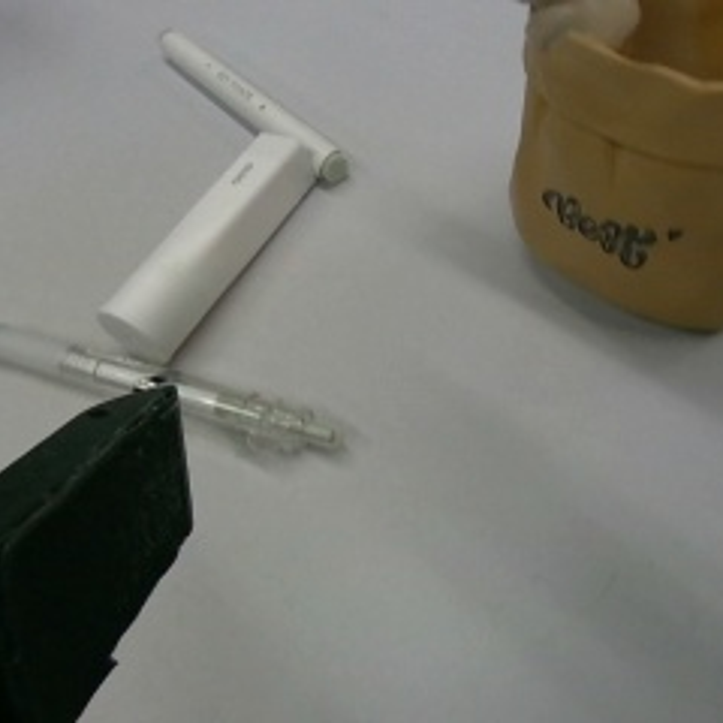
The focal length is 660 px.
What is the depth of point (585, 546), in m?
0.153
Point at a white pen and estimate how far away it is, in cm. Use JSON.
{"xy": [281, 429], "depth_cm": 18.4}
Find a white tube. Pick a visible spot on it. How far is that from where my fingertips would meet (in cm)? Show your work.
Where the fingertips would meet: pixel (490, 399), depth ≈ 11.2 cm
White tube: pixel (155, 311), depth ≈ 19.1 cm
Forward = object depth - fingertip depth = 19.1 - 11.2 = 7.9 cm
Right of the fingertips ≈ -9.1 cm
Down from the fingertips ≈ -2.1 cm
Distance = √(forward² + right² + down²) = √(7.9² + (-9.1)² + (-2.1)²) = 12.2 cm
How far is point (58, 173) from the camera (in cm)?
27.4
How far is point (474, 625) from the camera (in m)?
0.148
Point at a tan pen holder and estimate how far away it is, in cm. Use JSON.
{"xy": [685, 134], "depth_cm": 13.2}
